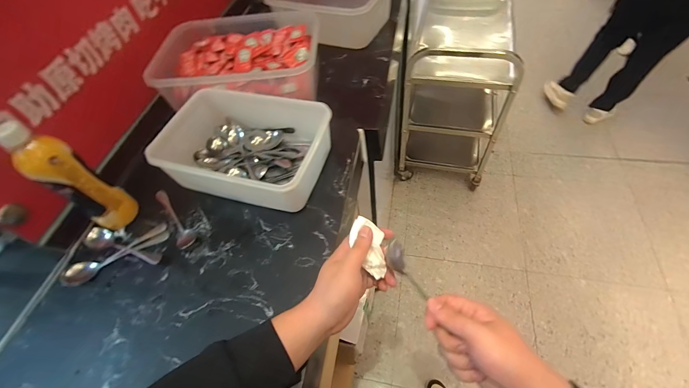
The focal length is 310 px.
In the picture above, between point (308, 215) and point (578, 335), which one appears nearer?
point (308, 215)

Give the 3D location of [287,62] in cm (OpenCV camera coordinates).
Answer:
(-12.5, -29.0, 68.0)

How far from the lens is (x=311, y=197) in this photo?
1.814ft

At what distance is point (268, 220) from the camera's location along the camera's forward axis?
53.9 cm

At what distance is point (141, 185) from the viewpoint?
27.09 inches

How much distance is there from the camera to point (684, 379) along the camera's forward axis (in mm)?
1307

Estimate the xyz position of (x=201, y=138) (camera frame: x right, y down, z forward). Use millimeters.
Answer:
(-296, -115, 639)

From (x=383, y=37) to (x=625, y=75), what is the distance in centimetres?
210.6

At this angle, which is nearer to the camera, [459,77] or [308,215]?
[308,215]

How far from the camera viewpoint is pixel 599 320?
56.99 inches

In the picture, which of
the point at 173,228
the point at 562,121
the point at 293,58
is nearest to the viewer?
the point at 173,228

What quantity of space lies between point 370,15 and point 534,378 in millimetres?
790

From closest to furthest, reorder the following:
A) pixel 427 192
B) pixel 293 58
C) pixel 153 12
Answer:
pixel 293 58, pixel 153 12, pixel 427 192

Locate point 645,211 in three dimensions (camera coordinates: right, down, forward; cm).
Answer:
(177.6, 10.6, 180.3)

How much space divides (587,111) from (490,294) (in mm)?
1633

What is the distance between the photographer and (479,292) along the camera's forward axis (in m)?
1.564

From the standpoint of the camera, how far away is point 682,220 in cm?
173.7

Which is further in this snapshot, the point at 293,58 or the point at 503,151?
the point at 503,151

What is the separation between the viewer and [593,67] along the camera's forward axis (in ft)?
6.868

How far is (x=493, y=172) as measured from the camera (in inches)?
79.36

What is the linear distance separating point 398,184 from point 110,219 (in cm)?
167.1

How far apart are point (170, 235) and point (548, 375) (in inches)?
22.67

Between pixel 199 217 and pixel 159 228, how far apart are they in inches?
3.04
